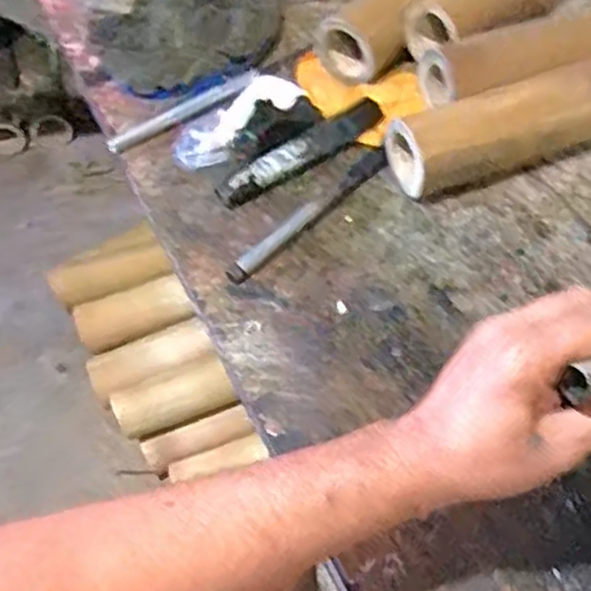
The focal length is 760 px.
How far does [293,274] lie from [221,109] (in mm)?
187

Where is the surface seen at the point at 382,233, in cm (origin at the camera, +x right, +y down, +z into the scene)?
(6.6, -4.6, 57.9)

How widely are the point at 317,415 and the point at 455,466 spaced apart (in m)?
0.16

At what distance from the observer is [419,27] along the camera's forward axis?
660mm

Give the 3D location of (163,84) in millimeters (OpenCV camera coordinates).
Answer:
(-115, -184, 709)

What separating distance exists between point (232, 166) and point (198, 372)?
0.45 meters

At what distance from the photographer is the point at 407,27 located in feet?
2.19

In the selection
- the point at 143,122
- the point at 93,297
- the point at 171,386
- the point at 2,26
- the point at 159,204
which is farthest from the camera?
the point at 2,26

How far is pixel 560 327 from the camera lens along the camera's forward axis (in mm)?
327

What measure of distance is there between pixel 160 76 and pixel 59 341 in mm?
624

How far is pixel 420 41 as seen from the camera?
65.8cm

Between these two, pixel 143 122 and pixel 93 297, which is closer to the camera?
pixel 143 122

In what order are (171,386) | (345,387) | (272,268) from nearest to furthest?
1. (345,387)
2. (272,268)
3. (171,386)

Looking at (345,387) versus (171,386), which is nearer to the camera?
(345,387)

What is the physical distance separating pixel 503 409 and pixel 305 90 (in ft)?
1.47

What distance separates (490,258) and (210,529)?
316mm

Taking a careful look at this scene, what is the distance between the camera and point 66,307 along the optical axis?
3.905 ft

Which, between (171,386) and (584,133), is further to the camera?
(171,386)

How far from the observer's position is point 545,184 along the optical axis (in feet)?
1.97

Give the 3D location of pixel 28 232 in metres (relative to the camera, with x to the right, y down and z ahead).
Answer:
(-0.446, -0.102, 1.338)

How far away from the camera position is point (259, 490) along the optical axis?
0.34 meters

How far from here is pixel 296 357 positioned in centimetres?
51.9

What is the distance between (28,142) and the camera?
1.50 metres
